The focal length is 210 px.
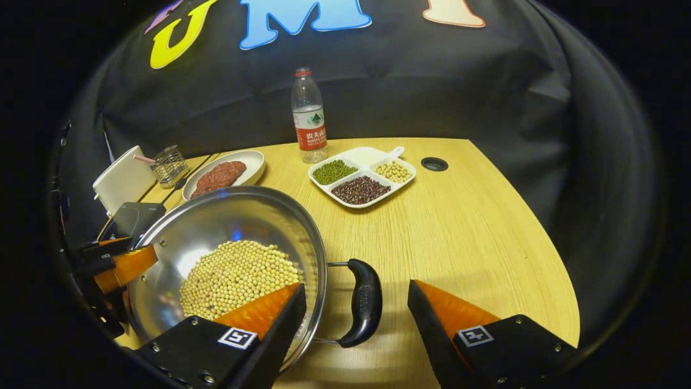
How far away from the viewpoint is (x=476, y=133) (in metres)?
0.447

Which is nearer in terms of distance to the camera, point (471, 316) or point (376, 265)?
point (471, 316)

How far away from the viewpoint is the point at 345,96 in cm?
44.8

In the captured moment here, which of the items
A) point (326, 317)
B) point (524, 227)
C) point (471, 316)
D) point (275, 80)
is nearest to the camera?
point (471, 316)

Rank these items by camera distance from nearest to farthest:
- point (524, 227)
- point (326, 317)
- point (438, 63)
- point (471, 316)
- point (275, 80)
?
point (471, 316) < point (326, 317) < point (524, 227) < point (438, 63) < point (275, 80)

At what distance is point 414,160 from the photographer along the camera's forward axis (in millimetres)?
395

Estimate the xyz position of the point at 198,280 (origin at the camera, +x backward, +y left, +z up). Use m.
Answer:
(-0.194, 0.192, -0.123)

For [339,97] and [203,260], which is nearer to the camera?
[203,260]

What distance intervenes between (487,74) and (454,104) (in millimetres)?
141

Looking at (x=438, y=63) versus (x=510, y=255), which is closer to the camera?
(x=510, y=255)

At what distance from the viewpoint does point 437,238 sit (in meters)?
0.233

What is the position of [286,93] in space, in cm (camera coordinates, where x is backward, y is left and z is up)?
(-45.6, 15.2, 29.2)

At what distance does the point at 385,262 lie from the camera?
21.8 cm

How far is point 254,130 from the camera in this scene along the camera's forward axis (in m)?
0.528

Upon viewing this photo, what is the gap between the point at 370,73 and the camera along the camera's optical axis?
1.323 ft

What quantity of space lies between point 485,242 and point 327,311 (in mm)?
211

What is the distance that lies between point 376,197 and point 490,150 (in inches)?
16.43

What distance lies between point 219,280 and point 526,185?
73.9 cm

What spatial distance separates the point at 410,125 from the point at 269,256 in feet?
1.477

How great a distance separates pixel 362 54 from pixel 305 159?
1.025 feet

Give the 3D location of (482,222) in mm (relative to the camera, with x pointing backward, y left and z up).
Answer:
(-241, -191, -42)

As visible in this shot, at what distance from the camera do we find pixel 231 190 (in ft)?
0.797

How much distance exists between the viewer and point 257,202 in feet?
0.772
